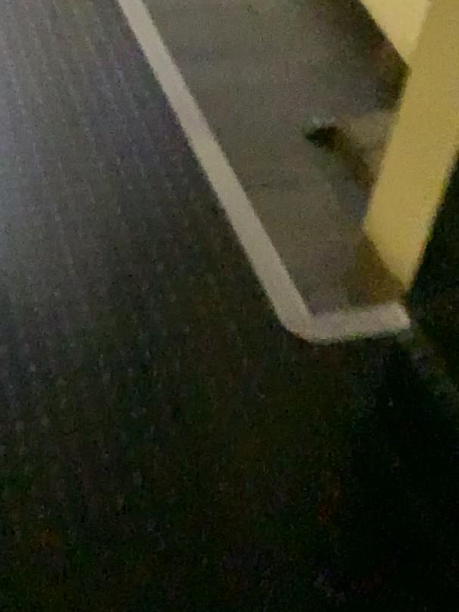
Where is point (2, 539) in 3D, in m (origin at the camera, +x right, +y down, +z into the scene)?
(-0.28, 0.28, 1.52)

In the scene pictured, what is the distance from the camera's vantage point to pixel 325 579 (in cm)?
156

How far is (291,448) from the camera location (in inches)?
67.0

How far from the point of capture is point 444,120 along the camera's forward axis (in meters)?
1.77

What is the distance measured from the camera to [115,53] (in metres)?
2.36

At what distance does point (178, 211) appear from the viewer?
79.7 inches

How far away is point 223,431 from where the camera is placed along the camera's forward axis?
67.0 inches

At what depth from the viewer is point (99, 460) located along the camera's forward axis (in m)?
1.63

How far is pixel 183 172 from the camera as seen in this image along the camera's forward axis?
2.10m

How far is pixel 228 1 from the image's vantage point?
2.82 m
